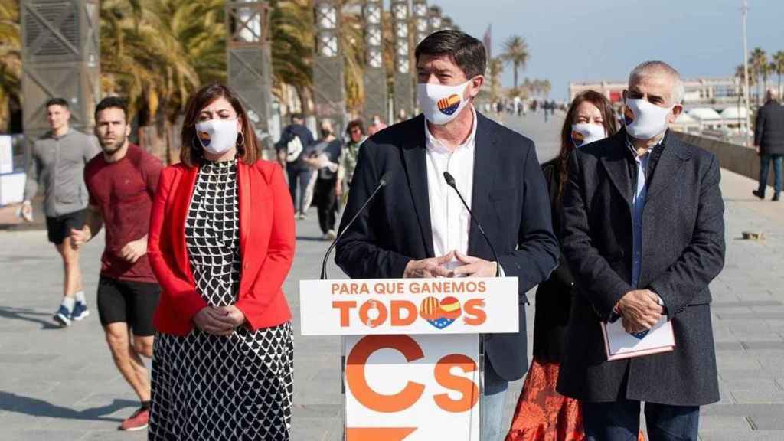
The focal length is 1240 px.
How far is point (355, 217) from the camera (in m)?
3.93
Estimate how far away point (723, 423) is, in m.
6.55
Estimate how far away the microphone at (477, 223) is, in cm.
373.0
